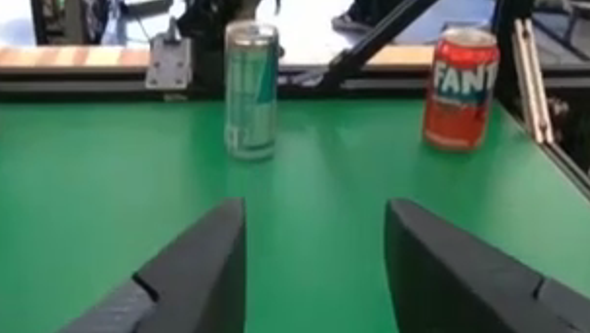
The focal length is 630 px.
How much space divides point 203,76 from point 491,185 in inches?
14.03

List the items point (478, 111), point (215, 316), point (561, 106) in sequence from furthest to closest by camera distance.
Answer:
point (561, 106), point (478, 111), point (215, 316)

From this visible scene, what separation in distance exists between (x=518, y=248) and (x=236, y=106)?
0.297 meters

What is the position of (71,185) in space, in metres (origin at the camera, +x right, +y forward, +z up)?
(-0.219, 0.606, -0.019)

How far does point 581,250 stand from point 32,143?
0.554 meters

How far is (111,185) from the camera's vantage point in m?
0.612

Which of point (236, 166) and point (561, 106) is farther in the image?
point (561, 106)

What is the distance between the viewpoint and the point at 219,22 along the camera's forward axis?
2.409 ft

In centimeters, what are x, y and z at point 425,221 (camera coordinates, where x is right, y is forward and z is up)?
(1.9, 9.7, -0.8)

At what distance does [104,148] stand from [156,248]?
180 millimetres

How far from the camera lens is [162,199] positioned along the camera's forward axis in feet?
1.969

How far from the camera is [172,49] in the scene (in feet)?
2.752

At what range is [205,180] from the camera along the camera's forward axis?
635mm

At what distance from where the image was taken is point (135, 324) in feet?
0.210

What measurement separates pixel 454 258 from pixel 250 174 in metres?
0.573

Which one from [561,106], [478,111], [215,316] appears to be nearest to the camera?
[215,316]

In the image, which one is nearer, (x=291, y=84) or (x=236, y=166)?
(x=236, y=166)

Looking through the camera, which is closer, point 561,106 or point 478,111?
point 478,111

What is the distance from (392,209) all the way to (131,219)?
1.633ft

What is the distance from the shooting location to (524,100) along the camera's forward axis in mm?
762

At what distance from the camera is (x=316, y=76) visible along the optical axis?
0.827 metres

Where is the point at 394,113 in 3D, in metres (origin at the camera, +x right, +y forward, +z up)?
(0.122, 0.798, 0.067)

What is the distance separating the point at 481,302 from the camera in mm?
72
